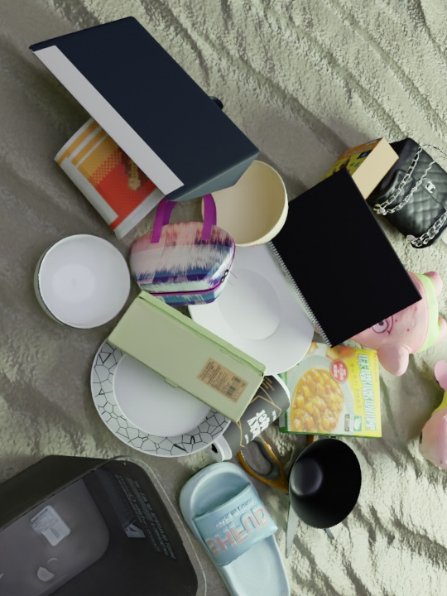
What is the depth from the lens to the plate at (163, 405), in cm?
96.5
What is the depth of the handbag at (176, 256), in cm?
97.4
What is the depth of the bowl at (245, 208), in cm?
103.1
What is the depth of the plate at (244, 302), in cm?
104.0
